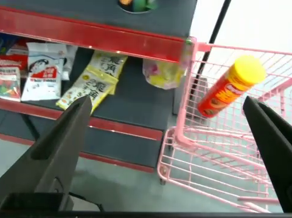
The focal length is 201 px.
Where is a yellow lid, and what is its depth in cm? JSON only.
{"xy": [250, 69], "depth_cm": 40.8}
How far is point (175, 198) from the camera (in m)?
1.04
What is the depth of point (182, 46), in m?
0.29
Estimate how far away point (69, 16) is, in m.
0.29
